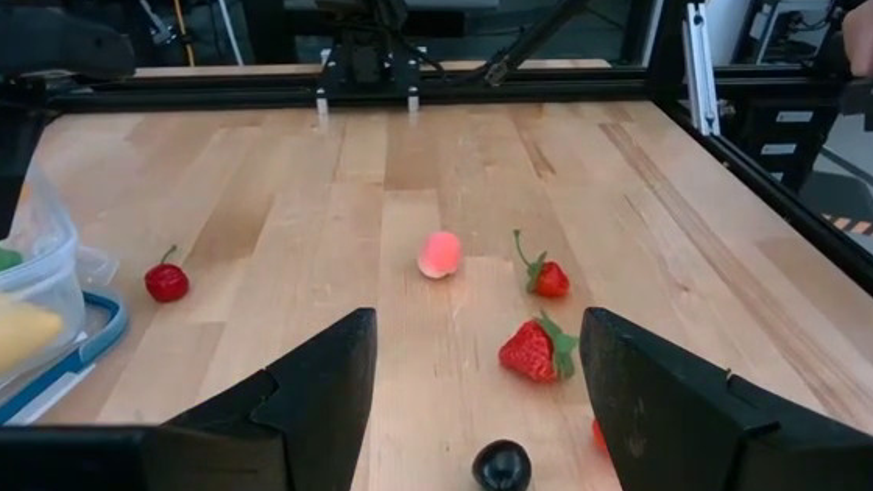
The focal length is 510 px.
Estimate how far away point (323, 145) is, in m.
0.518
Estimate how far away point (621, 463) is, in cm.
8.8
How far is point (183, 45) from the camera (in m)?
2.287
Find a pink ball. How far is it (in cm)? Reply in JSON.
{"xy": [440, 256], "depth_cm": 33.9}
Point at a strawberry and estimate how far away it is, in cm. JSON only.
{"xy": [533, 354], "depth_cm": 26.7}
